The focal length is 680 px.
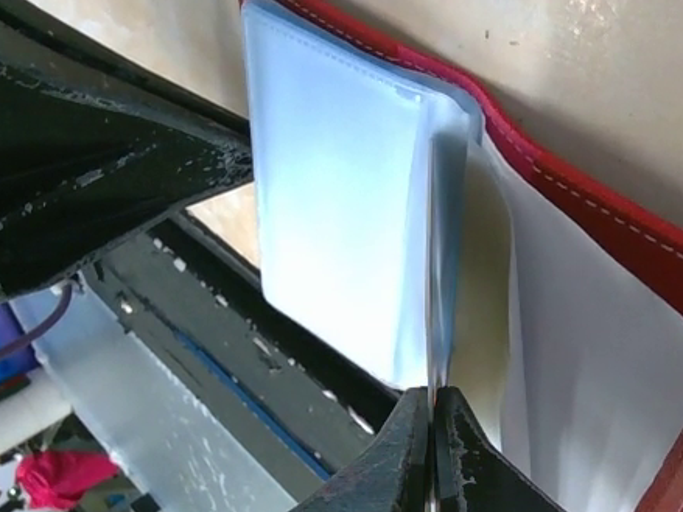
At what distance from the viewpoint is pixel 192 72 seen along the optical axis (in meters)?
0.232

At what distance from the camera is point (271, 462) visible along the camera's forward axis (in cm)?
35.8

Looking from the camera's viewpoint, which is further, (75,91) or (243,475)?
(243,475)

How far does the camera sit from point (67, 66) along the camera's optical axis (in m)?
0.165

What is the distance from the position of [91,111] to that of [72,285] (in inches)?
15.27

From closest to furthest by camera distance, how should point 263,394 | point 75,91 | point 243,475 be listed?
point 75,91, point 263,394, point 243,475

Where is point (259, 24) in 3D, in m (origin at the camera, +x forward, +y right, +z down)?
(0.163, -0.018, -0.052)

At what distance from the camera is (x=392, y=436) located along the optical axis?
107 millimetres

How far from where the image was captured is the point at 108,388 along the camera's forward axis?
0.642 metres

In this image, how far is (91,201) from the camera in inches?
7.51

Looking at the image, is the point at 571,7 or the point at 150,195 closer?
the point at 571,7

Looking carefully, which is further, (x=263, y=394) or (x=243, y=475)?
(x=243, y=475)

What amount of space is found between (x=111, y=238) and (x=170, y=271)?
0.153 metres

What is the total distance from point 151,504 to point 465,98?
75.9 centimetres

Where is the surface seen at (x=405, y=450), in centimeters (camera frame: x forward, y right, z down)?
(10.0, 1.0, 2.9)

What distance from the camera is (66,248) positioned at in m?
0.193

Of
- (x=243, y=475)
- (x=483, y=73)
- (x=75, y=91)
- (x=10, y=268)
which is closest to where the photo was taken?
(x=483, y=73)

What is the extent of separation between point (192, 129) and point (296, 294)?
0.054m

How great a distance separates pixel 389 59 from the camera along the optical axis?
5.86 inches

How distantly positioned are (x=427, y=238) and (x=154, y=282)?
0.244 metres

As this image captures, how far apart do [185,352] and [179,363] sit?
23mm

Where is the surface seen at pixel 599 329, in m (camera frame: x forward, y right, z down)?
(0.133, 0.054, 0.015)

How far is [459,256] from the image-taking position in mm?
161
